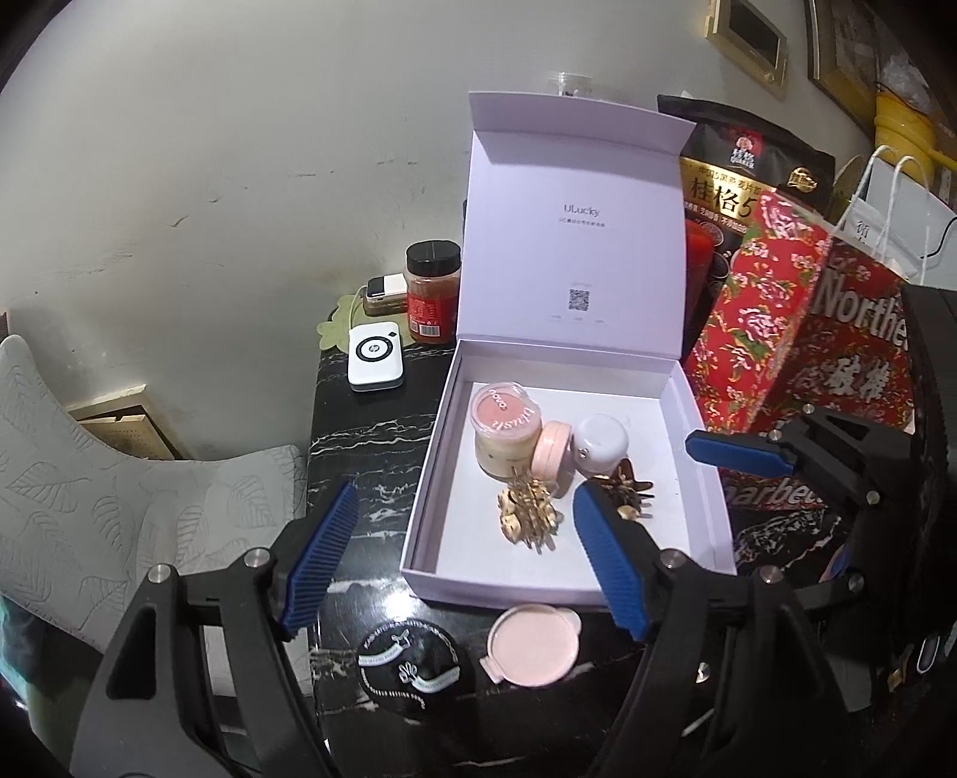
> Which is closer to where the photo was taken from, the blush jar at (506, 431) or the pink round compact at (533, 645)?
The pink round compact
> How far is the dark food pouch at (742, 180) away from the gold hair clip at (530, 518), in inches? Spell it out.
Seventeen inches
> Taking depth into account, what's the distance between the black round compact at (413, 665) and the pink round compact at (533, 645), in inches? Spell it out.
Three inches
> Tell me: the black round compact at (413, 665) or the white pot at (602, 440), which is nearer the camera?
The black round compact
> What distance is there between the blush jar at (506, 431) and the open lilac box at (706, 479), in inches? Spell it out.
Seven inches
